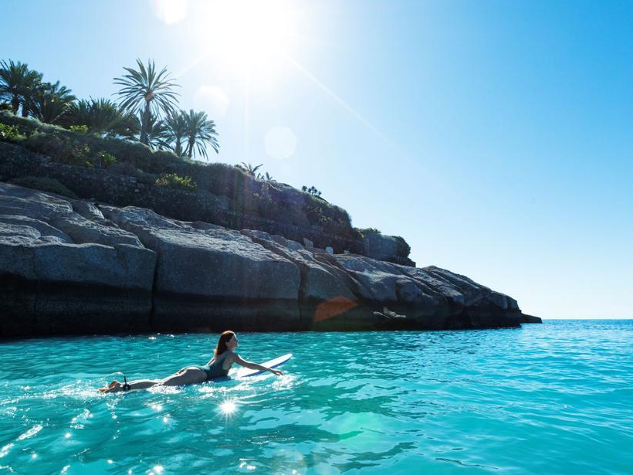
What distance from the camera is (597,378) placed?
8615 mm

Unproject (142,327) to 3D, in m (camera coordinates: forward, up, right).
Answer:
(13.39, -2.99, -5.82)

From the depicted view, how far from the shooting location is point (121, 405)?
5.47 metres

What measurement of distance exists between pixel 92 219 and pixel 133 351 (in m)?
6.79

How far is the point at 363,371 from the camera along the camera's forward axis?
336 inches

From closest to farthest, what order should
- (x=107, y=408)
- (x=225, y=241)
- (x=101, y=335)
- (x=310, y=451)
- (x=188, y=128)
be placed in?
(x=310, y=451), (x=107, y=408), (x=101, y=335), (x=225, y=241), (x=188, y=128)

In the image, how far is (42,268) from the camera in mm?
11245

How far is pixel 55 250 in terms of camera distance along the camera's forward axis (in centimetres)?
1152

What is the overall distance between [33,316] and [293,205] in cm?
2029

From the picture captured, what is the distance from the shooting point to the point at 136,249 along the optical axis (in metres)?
13.1

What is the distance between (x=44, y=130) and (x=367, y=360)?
2372 cm

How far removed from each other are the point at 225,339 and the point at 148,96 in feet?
126

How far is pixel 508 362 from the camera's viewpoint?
10.7 m

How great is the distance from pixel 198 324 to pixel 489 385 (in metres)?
10.2

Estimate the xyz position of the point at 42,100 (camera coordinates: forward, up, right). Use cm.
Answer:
(3520, 1212, -2433)

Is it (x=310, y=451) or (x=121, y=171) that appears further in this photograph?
(x=121, y=171)

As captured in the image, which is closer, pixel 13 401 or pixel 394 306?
pixel 13 401

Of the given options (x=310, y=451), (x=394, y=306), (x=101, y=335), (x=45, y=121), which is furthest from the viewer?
(x=45, y=121)

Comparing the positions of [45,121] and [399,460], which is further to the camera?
[45,121]

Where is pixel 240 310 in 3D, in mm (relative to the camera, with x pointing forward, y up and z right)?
(15392, -2773, -2914)

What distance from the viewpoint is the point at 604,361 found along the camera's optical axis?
38.1 feet

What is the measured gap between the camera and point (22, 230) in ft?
38.4

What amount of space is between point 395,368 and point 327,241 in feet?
67.9
